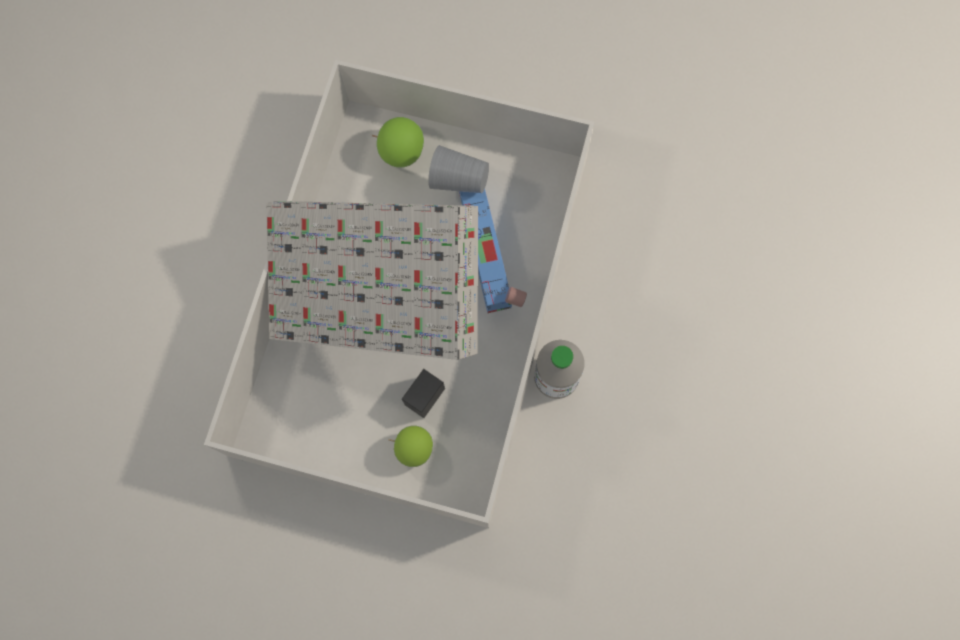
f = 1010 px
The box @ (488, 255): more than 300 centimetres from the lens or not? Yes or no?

No

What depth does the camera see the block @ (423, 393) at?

145 centimetres

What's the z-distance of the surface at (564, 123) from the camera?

151 centimetres

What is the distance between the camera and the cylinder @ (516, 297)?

147 centimetres

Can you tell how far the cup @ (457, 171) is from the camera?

149 centimetres

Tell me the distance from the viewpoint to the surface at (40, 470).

149 centimetres

